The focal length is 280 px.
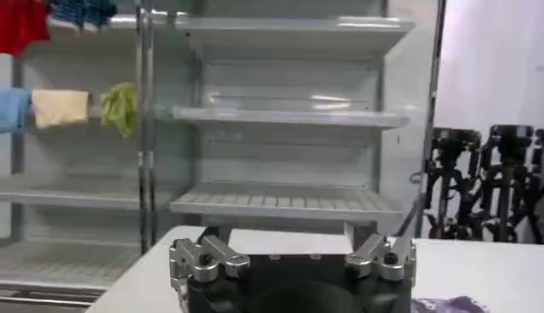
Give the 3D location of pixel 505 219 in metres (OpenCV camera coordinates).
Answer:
(0.981, 0.252, 1.173)

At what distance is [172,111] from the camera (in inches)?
43.58

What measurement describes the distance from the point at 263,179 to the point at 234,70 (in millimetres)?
574

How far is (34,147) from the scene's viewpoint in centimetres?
147.6

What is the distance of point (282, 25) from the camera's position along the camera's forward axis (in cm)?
105.2

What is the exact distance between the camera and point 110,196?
44.65 inches

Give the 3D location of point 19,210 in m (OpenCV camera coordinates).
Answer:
(-1.341, 0.267, 1.477)

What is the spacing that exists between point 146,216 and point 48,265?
71.7 centimetres

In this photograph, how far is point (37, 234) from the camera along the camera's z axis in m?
1.499

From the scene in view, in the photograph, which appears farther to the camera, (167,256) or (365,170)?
(365,170)

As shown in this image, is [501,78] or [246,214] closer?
[246,214]

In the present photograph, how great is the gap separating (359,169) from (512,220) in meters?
0.714

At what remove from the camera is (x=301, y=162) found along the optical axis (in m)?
1.428

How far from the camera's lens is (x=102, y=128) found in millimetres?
1442

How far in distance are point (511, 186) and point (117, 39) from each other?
179.3 cm

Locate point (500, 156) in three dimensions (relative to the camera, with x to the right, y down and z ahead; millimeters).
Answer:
(1004, -18, 1229)

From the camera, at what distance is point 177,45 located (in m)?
1.123

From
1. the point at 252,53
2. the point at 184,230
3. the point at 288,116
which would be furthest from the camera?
the point at 252,53

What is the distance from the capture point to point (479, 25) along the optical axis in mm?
1524

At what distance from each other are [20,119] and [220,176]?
83.9 centimetres

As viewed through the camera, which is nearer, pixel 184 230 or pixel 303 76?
pixel 184 230

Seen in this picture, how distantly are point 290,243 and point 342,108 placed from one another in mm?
949

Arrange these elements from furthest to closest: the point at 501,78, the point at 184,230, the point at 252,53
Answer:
the point at 501,78 > the point at 252,53 > the point at 184,230
